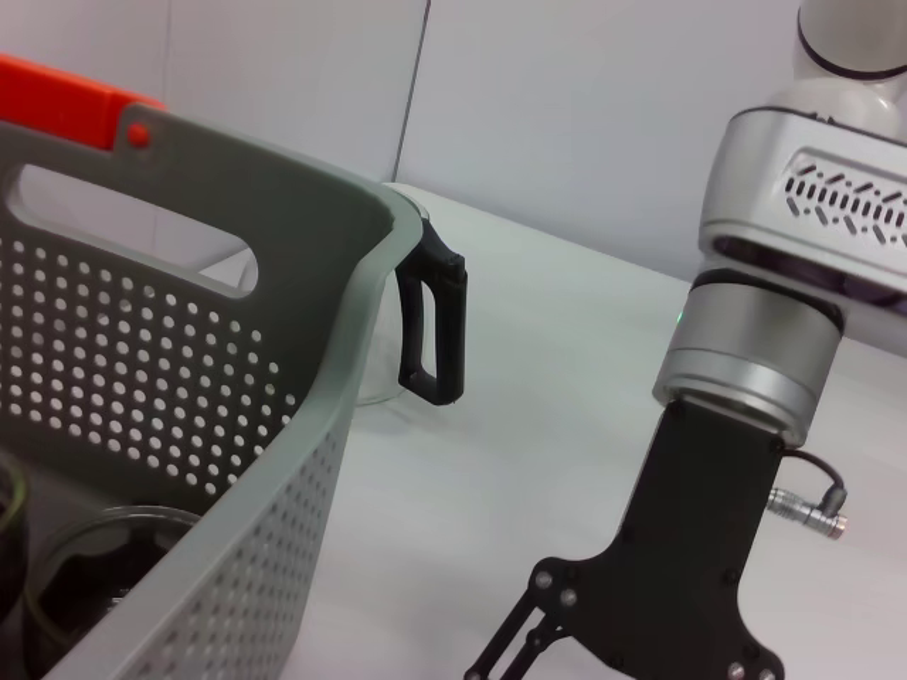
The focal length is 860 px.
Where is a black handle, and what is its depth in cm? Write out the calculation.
Location: (432, 265)
Edge pixels: (431, 225), (431, 403)
Apparent size = 403 - 225 = 178 px
True size ≈ 10.6 cm
Distance = focal length * true size / apparent size = 860 * 10.6 / 178 = 51.2 cm
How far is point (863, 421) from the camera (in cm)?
67.0
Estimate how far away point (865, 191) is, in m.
0.256
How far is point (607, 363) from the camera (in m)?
0.657
